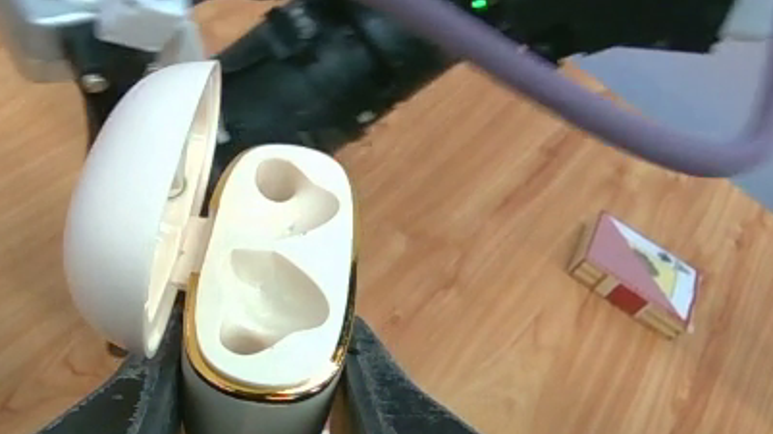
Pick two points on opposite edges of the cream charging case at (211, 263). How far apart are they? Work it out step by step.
Actual size ≈ 4.1 cm
Edges: (88, 162), (340, 368)
Size in pixels = √((340 - 88)² + (368 - 162)²) = 325 px
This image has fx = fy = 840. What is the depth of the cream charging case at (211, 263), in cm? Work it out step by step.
Depth = focal length · actual size / size in pixels = 840 · 4.1 / 325 = 10.6 cm
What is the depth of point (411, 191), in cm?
62.6
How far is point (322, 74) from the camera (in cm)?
29.1
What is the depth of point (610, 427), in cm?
54.9
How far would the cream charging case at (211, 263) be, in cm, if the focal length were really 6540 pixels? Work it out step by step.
Depth = focal length · actual size / size in pixels = 6540 · 4.1 / 325 = 82.5 cm
